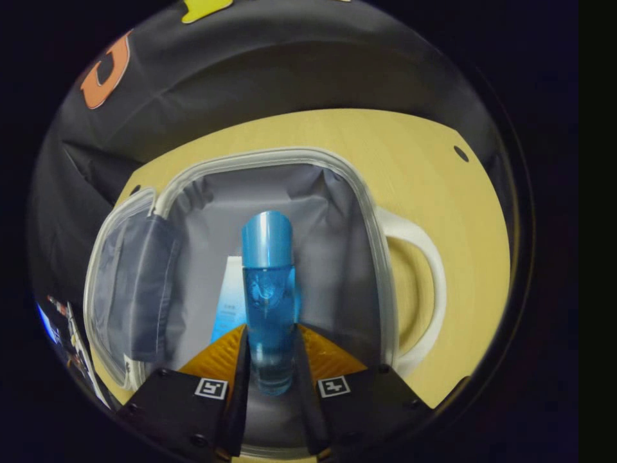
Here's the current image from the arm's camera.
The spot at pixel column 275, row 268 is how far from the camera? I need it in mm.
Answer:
About 129 mm
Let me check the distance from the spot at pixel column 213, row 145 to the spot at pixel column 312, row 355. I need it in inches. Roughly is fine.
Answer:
About 20 in
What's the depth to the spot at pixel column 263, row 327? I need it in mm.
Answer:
About 124 mm
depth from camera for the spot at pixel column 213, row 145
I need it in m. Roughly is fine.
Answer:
About 0.41 m
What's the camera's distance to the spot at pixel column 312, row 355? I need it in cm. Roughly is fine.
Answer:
About 10 cm
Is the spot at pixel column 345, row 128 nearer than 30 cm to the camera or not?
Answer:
Nope
